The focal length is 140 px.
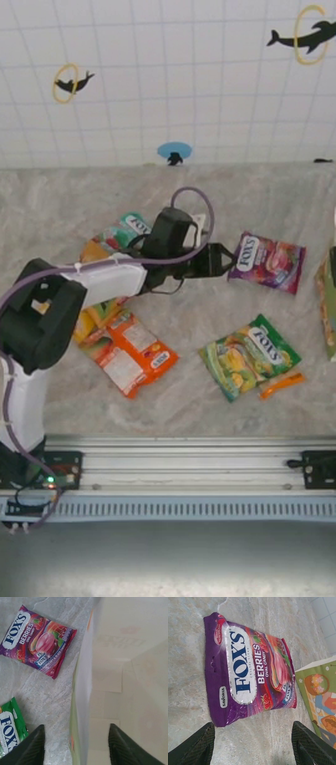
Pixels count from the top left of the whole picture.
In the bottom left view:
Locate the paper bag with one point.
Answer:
[143,684]

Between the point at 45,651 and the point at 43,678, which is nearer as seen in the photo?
the point at 45,651

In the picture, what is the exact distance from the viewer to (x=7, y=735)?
26.4cm

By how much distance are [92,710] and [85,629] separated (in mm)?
204

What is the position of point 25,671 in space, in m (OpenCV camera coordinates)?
(-0.140, -0.022, 0.316)

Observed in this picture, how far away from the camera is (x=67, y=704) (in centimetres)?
31.8

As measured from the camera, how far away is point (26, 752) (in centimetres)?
5.9

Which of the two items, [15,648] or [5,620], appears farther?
[5,620]

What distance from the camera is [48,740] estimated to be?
30.1 cm

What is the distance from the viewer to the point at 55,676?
12.25 inches

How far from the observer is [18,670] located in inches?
12.37

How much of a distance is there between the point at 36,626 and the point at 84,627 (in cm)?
11.9

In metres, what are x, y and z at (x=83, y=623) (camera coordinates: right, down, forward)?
(-0.003, -0.149, 0.353)

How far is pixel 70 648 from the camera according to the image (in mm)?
338

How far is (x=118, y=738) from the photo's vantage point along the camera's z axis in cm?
7.3

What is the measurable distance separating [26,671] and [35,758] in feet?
0.90

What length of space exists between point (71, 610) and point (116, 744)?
357mm

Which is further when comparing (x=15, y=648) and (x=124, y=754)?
(x=15, y=648)
